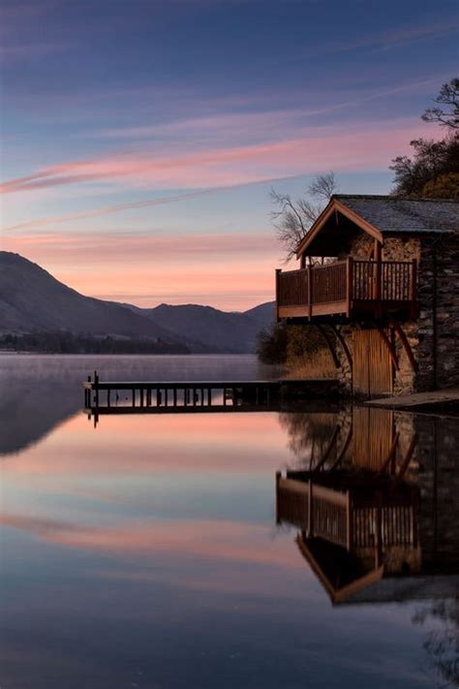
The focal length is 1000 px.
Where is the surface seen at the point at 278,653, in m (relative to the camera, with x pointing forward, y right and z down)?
(7.47, 0.36, 2.30)

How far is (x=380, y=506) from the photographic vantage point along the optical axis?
46.2 feet

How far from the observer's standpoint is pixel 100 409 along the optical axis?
41000mm

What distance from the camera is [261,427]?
29.3 meters

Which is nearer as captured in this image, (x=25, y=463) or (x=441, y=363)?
(x=25, y=463)

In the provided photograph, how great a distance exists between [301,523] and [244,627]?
487 centimetres

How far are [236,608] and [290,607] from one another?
0.47m

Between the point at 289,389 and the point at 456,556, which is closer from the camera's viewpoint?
the point at 456,556

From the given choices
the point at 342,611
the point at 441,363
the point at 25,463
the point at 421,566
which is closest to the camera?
the point at 342,611

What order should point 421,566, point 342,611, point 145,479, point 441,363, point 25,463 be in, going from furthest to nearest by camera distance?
point 441,363
point 25,463
point 145,479
point 421,566
point 342,611

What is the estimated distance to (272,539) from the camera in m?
11.8

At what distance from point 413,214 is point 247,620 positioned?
2816 centimetres

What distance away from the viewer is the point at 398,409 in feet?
105

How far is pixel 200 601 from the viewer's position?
355 inches

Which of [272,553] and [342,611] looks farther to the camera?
[272,553]

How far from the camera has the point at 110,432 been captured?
28734 mm

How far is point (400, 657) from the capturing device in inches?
290

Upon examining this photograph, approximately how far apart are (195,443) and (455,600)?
1634 cm

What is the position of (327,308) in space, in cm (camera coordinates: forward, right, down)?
(3431, 336, -122)

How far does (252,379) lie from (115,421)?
1269 inches

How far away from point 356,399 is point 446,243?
26.2ft

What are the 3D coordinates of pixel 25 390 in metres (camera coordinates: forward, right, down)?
(63.03, -12.79, 2.86)

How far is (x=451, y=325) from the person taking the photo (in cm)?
3338
